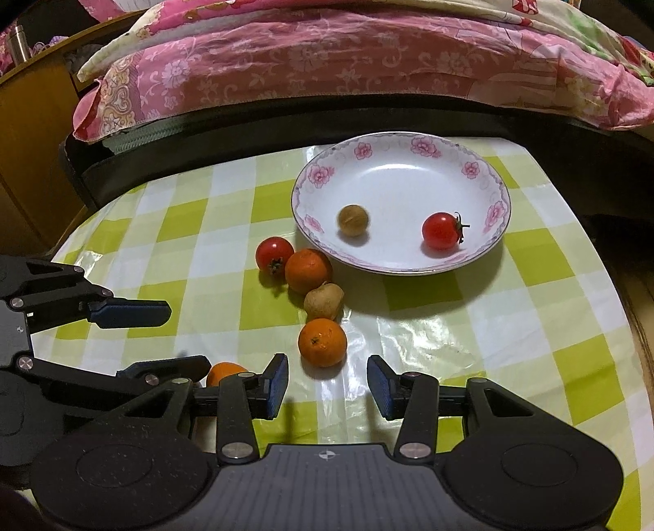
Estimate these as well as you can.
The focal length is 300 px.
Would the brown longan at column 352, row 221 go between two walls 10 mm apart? no
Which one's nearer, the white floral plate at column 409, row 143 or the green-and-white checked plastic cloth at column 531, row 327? green-and-white checked plastic cloth
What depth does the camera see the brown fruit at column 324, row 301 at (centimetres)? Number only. 19.8
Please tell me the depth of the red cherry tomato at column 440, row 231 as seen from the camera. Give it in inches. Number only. 8.2
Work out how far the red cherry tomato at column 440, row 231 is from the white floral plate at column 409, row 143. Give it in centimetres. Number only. 13.2
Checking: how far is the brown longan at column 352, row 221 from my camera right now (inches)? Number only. 9.1
